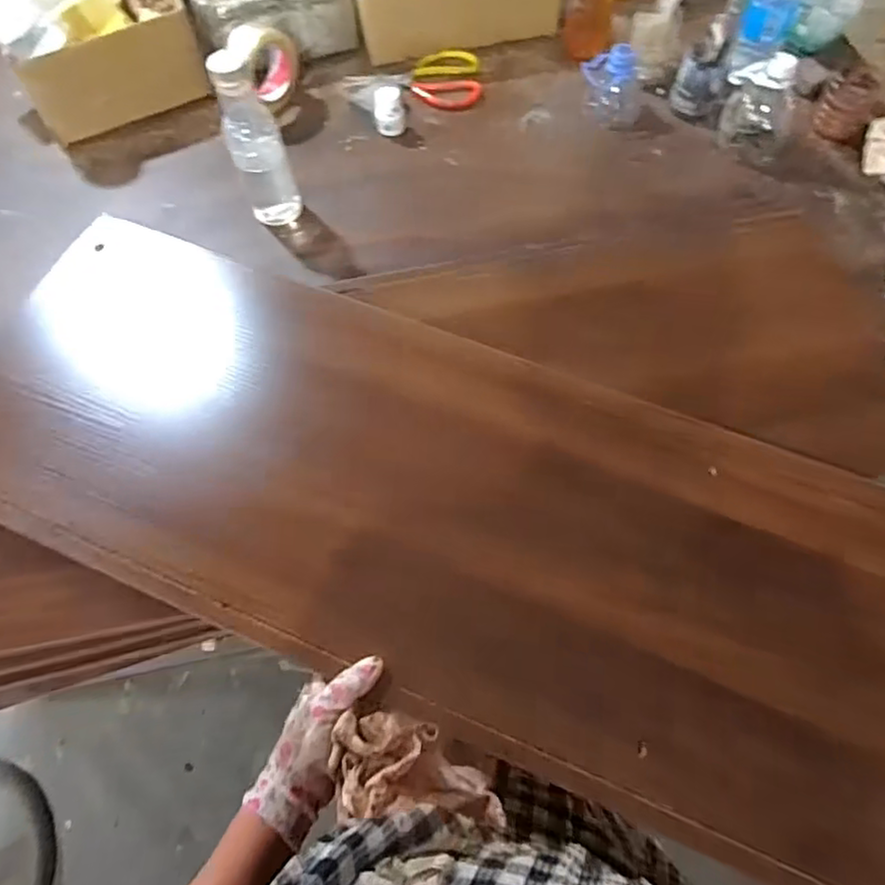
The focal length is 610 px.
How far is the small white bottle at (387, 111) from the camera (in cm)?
89.7
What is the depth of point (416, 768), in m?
0.42
